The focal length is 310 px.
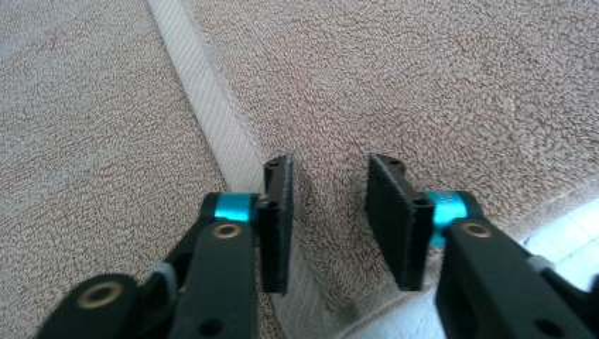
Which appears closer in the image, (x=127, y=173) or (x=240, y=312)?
(x=240, y=312)

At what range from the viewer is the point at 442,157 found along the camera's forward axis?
0.386 feet

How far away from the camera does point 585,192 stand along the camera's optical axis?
3.77 inches

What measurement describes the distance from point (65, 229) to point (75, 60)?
0.109m

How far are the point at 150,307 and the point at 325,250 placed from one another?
6.3 centimetres

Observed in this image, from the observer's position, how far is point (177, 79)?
0.173 m

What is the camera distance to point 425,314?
3.74 inches

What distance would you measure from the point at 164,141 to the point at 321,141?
84mm

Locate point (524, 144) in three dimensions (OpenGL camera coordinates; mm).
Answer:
(83, 9, -113)

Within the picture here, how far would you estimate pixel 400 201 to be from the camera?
0.079 m

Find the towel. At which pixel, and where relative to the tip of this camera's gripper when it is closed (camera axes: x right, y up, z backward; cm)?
(458,85), offset (6.3, 4.4, -2.5)

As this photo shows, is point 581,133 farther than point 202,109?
No

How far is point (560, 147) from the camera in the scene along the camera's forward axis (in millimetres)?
108

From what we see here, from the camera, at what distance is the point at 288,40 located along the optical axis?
170mm

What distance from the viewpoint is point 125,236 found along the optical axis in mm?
135

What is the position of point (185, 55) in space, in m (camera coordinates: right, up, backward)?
(-0.065, 0.065, -0.176)

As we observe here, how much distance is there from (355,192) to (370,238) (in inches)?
0.73

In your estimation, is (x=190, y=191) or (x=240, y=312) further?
(x=190, y=191)
